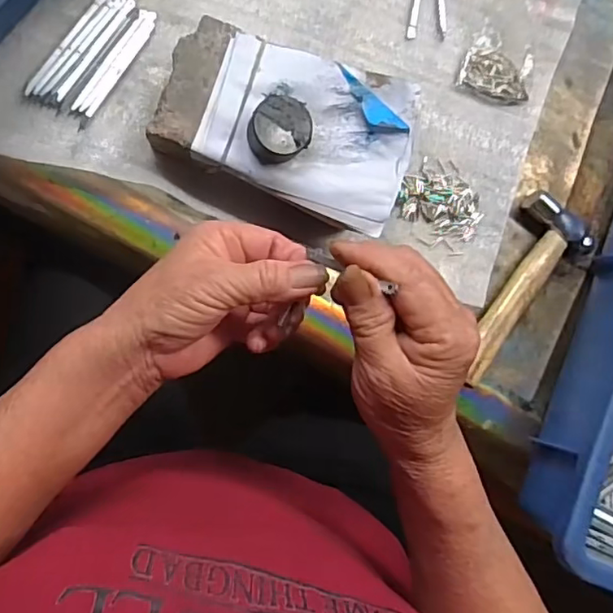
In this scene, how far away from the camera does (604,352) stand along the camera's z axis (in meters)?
0.418

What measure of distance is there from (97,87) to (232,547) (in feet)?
0.987

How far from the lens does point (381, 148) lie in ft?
1.241

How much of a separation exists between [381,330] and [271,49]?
0.212 metres

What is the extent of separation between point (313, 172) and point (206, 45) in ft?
0.354

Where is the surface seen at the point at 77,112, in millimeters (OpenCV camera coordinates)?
(-157, -133, 359)

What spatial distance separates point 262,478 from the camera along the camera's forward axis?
400mm

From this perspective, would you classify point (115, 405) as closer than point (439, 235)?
Yes

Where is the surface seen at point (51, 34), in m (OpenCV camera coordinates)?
(-0.174, -0.186, 0.353)

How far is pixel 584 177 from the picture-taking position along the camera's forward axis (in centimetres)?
46.9

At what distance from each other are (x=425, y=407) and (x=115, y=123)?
0.891ft

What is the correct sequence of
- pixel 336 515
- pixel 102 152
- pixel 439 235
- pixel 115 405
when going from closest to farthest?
1. pixel 115 405
2. pixel 102 152
3. pixel 336 515
4. pixel 439 235

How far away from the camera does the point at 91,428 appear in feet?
0.921

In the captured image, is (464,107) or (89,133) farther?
(464,107)

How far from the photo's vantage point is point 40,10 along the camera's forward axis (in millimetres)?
350

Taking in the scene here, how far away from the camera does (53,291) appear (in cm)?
44.9

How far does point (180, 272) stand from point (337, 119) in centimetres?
17.2

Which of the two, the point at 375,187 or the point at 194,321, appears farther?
the point at 375,187

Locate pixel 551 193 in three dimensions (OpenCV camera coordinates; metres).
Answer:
(0.190, -0.091, 0.461)

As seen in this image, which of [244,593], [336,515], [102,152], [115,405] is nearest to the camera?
[244,593]

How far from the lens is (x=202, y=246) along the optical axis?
0.282 m

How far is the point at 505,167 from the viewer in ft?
1.481

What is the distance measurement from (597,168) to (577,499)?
0.258 meters
